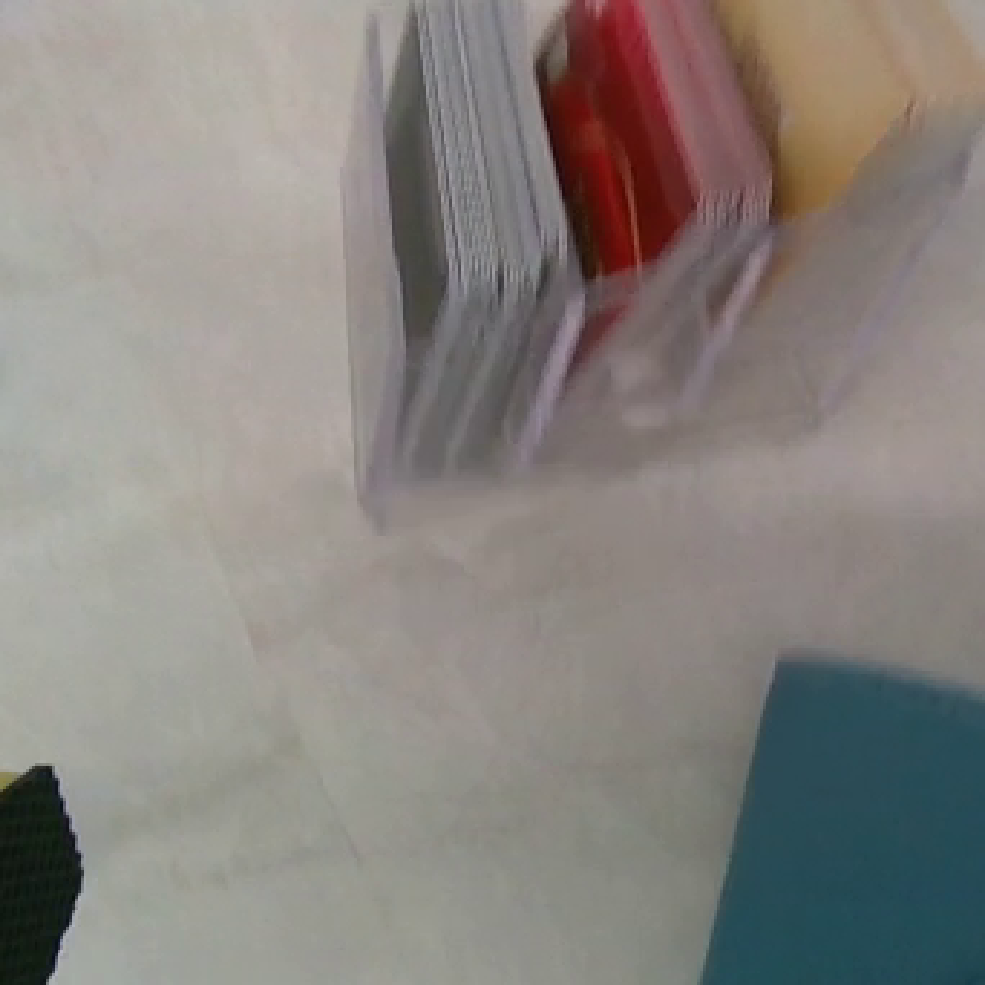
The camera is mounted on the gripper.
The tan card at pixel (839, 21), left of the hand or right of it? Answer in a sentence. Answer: From the hand's current position, the tan card at pixel (839, 21) is to the right.
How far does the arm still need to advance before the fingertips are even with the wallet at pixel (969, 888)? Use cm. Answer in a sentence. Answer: Along where the gripper points, the separation between its tips and the wallet at pixel (969, 888) is 5.2 cm.
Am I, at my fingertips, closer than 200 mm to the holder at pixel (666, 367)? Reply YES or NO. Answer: YES.
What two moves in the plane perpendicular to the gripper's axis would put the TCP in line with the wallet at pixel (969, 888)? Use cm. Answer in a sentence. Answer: To line the gripper up with the wallet at pixel (969, 888) in its own frame, it should move 5.2 cm to the right and 6.8 cm down.
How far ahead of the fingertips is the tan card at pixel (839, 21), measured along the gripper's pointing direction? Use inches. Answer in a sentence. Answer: Moving straight along its axis, the tool tip reaches the level of the tan card at pixel (839, 21) after 5.3 in.
